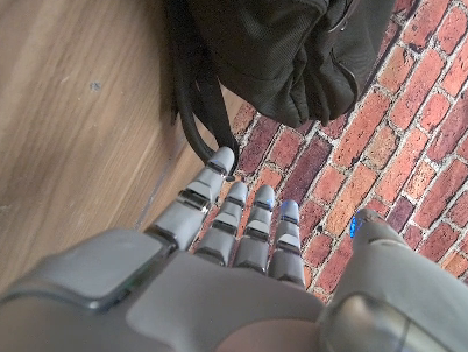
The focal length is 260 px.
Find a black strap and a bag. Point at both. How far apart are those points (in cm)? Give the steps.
Black strap: pixel (200, 100), depth ≈ 32.5 cm
Bag: pixel (285, 42), depth ≈ 18.1 cm
Offset across the image ≈ 10.2 cm
Depth offset = 32.5 − 18.1 = 14.4 cm
Distance = √(offset across the image² + depth offset²) = √(10.2² + 14.4²) = 17.6 cm
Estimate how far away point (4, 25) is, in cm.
12.2
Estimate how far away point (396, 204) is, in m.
0.683
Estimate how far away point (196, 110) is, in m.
0.338
